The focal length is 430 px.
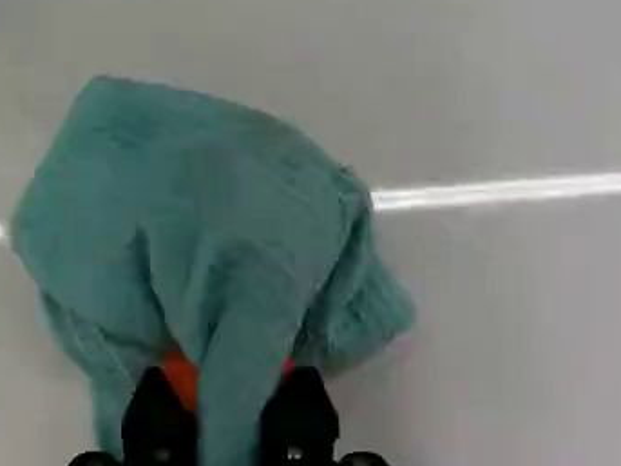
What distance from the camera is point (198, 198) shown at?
146mm

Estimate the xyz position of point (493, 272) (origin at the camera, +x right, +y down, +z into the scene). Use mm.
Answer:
(89, 21, 237)

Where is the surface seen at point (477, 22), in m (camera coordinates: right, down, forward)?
(0.094, -0.121, 0.291)

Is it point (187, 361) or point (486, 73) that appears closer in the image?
point (187, 361)

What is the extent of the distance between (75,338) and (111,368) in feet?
0.067

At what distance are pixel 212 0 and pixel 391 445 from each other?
10.31 inches

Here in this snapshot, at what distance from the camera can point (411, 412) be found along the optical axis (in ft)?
0.672

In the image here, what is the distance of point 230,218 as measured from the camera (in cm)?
13.8

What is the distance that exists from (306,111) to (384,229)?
78 millimetres

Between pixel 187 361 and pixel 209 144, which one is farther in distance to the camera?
pixel 209 144

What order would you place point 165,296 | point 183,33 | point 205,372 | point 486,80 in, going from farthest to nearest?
point 486,80
point 183,33
point 165,296
point 205,372

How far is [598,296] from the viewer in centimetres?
24.2

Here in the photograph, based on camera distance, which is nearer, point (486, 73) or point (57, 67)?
point (57, 67)

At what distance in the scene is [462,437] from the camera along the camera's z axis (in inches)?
8.07

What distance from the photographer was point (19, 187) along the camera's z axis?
0.206 meters

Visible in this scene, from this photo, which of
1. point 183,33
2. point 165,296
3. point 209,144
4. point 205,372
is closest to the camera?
point 205,372

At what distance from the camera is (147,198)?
0.151m

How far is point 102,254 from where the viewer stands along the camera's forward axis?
14.8 centimetres

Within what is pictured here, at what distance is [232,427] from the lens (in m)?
0.108

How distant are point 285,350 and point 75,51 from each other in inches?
8.69

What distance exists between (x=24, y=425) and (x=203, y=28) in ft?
0.769

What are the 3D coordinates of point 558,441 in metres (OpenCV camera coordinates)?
(0.111, 0.096, 0.213)

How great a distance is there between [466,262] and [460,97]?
0.096 metres
